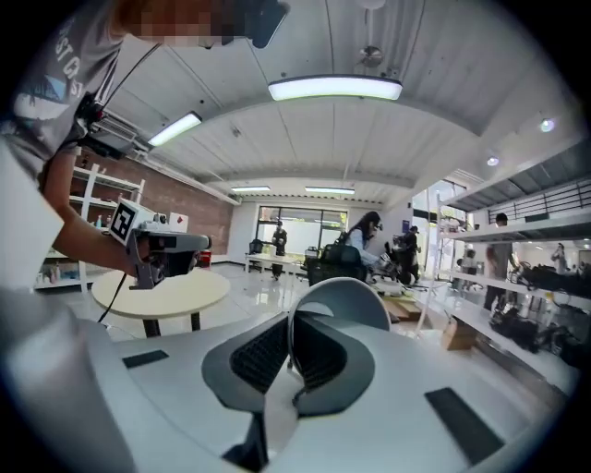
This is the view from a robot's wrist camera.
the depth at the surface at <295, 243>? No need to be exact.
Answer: 5.3m
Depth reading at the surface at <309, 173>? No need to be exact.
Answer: 3.1m
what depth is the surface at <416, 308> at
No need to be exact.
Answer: 2.0m
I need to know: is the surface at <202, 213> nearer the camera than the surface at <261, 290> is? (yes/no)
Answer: No
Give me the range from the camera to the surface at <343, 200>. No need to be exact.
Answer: 4.8m
